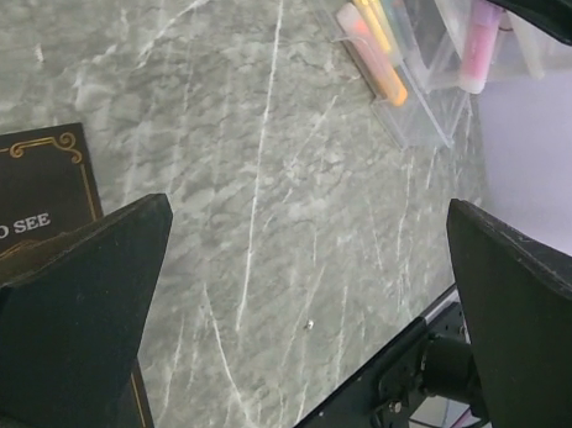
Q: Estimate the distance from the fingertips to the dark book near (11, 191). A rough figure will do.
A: Something like 18 cm.
